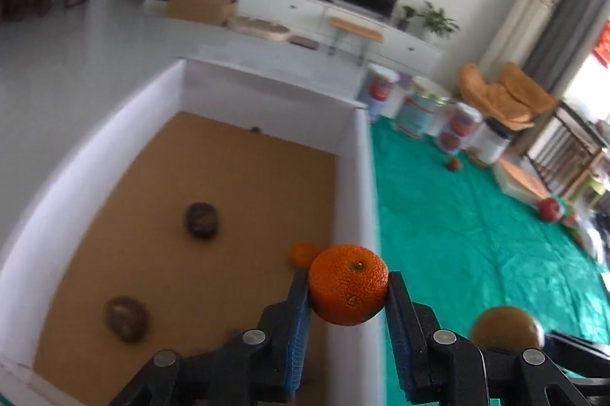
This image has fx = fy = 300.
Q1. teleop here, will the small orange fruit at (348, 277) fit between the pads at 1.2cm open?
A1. no

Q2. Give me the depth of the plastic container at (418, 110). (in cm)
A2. about 61cm

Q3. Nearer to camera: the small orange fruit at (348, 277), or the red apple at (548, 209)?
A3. the small orange fruit

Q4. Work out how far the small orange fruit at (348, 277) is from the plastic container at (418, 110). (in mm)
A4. about 571mm

